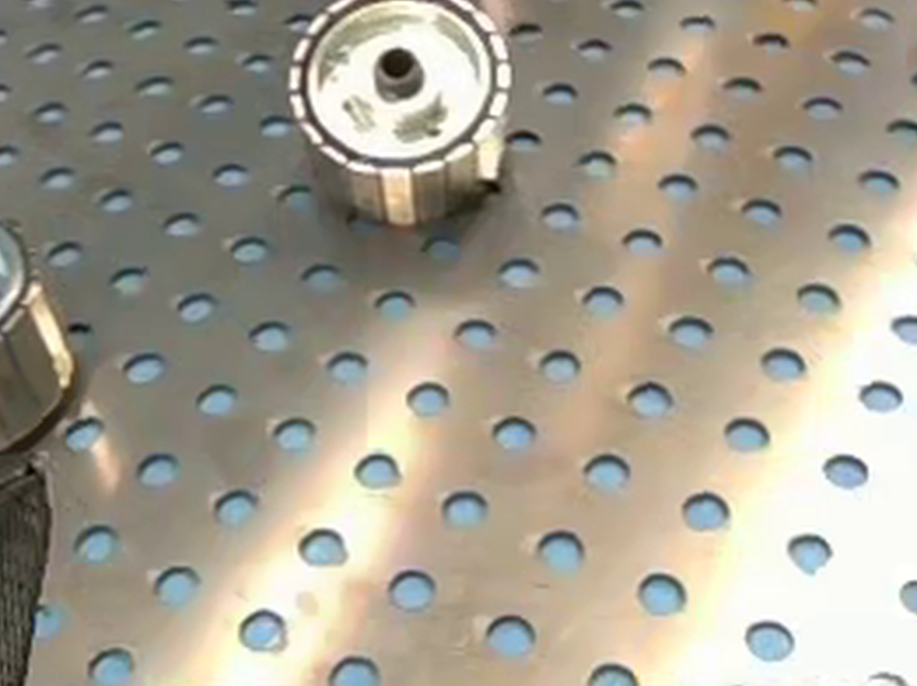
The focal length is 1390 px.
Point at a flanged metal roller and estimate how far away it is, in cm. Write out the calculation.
Location: (404, 75)
Edge pixels: (292, 106), (505, 106)
Size in pixels = 505 − 292 = 213 px
True size ≈ 4.3 cm
Distance from the camera = focal length × true size / size in pixels = 1390 × 4.3 / 213 = 28.1 cm
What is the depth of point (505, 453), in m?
0.242
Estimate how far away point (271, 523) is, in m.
0.237
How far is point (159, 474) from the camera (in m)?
0.249
